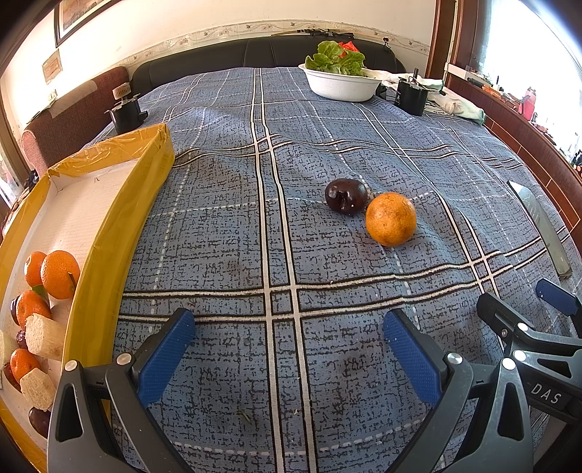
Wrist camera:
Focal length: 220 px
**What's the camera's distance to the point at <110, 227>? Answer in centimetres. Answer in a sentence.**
The estimated depth of the point at <110, 227> from the camera is 11.1 cm.

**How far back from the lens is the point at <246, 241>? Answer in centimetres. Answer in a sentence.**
The point at <246, 241> lies at roughly 14.5 cm from the camera.

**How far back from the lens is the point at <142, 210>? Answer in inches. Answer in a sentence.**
In camera coordinates, the point at <142, 210> has a depth of 5.9 in.

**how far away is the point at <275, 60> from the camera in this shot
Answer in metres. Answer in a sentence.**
The point at <275, 60> lies at roughly 1.025 m from the camera.

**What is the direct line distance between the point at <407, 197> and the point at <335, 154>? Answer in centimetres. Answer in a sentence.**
The point at <407, 197> and the point at <335, 154> sit about 8.2 cm from each other.

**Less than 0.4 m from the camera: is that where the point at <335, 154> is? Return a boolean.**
True

